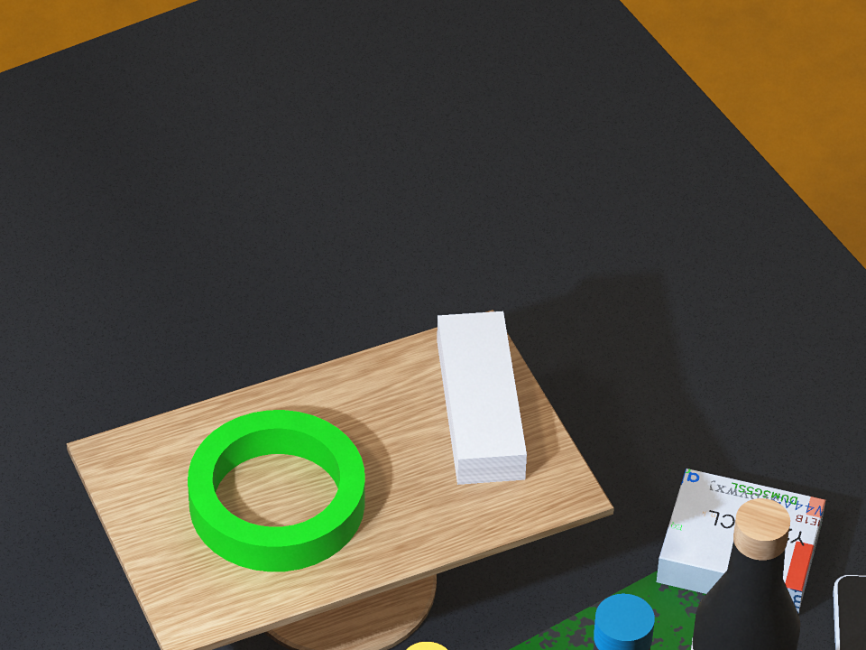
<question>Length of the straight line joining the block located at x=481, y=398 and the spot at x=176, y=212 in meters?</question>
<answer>0.37</answer>
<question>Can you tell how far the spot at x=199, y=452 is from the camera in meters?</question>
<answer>1.89</answer>
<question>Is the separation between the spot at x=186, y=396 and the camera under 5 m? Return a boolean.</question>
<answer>true</answer>
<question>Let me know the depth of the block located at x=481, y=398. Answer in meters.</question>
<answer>1.93</answer>
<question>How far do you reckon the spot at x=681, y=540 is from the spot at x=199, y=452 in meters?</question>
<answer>0.32</answer>
